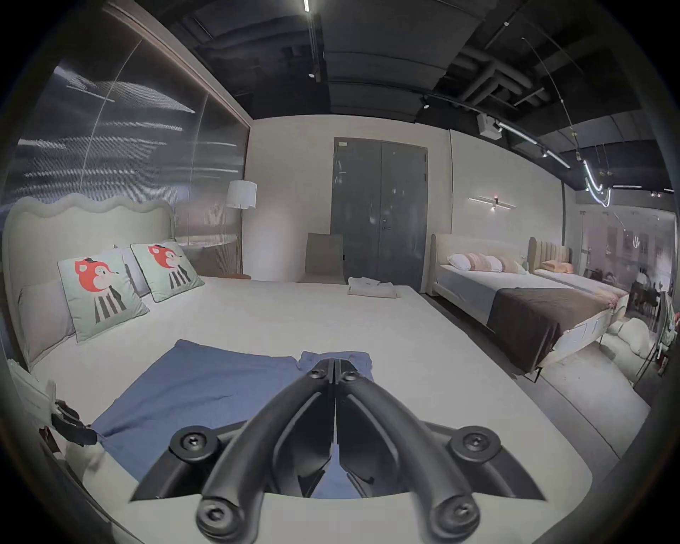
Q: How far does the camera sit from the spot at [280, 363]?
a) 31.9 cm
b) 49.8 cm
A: b)
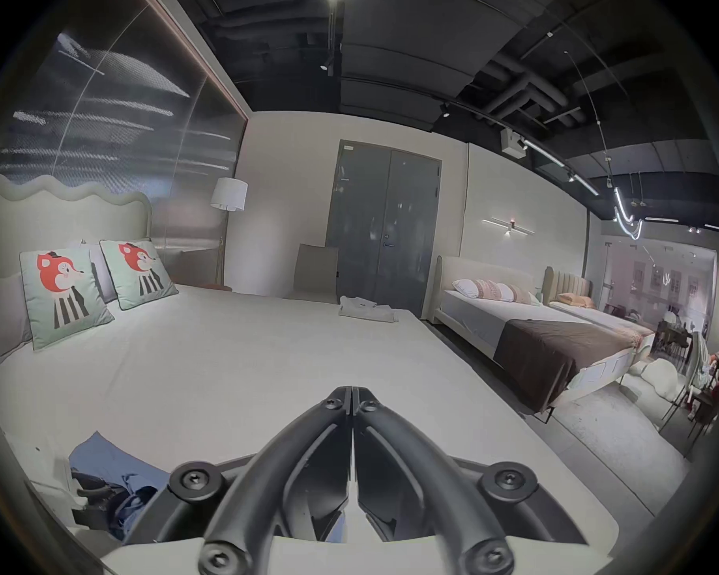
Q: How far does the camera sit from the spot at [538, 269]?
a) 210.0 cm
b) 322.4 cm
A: b)
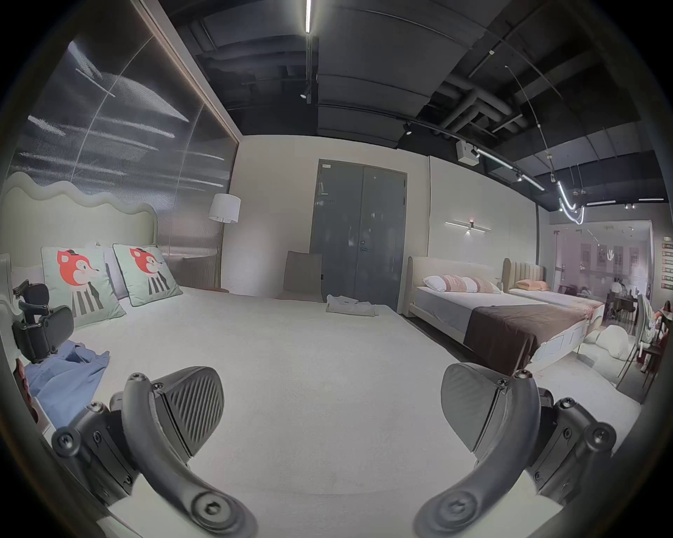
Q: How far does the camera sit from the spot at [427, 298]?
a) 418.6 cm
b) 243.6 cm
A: b)
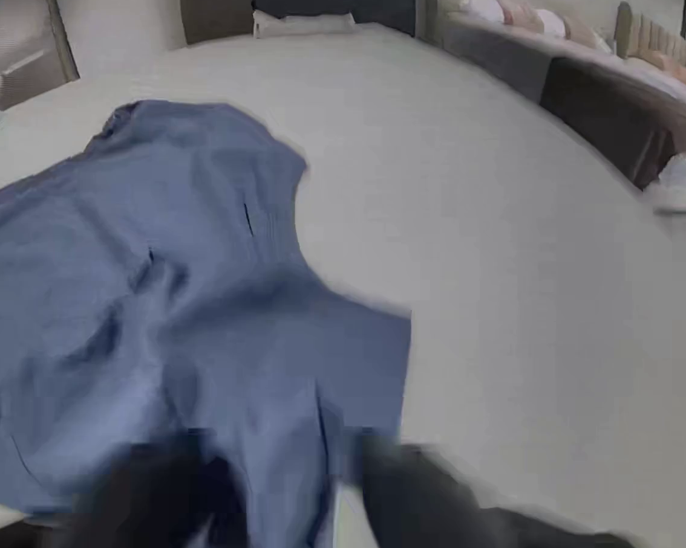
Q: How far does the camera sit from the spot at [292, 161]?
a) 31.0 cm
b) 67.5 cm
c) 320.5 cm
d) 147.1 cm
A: a)
